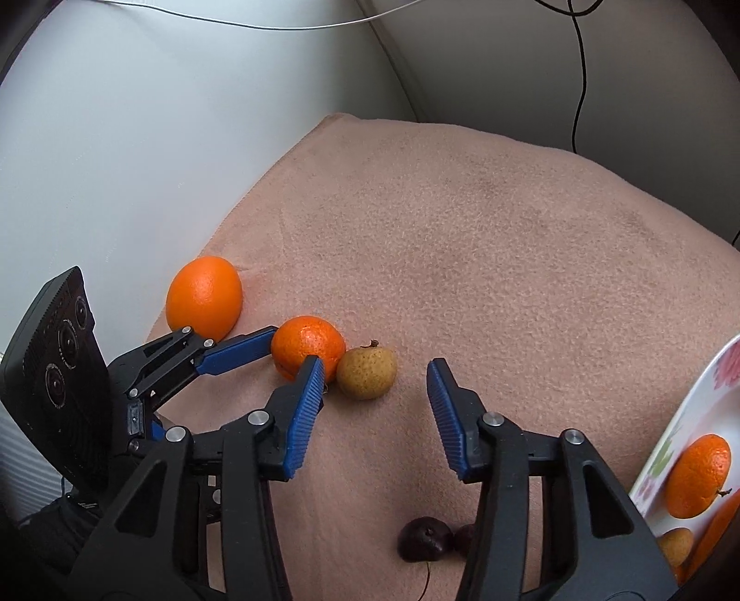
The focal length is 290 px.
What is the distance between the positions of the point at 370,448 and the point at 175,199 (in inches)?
11.20

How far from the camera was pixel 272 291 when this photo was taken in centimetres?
20.8

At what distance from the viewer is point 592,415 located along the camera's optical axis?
89 mm

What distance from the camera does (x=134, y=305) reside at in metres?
0.235

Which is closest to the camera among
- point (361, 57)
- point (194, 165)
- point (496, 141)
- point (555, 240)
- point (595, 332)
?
point (595, 332)

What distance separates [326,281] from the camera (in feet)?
0.616

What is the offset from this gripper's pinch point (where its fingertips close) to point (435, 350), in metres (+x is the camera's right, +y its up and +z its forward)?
(0.030, 0.008, 0.007)

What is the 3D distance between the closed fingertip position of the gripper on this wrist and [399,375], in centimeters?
1.8

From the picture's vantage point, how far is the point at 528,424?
4.00 inches

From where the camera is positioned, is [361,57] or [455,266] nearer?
[455,266]

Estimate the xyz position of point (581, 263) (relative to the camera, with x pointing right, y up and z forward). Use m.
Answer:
(0.108, 0.015, 0.118)

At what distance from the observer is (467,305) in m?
0.139

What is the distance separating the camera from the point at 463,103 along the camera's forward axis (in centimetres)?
30.8

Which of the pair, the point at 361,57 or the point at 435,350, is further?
the point at 361,57

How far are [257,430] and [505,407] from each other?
10.2 centimetres

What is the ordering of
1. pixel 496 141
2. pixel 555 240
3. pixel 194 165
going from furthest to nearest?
1. pixel 194 165
2. pixel 496 141
3. pixel 555 240

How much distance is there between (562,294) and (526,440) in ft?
0.278

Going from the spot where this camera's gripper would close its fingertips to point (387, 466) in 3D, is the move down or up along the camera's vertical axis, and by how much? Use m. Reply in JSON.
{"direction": "down", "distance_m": 0.049}

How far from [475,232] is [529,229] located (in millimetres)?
32

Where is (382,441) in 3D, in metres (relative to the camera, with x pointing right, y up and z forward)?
(0.005, -0.074, 0.128)

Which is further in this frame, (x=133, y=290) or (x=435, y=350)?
(x=133, y=290)

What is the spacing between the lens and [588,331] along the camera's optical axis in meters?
0.105

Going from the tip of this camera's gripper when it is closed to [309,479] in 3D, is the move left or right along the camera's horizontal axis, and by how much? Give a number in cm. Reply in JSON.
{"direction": "left", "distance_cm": 3.6}

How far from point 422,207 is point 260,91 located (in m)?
0.230

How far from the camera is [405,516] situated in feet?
0.343

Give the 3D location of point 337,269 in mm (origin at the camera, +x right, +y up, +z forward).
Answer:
(-23, 15, 188)

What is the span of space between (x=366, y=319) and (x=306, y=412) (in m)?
0.081
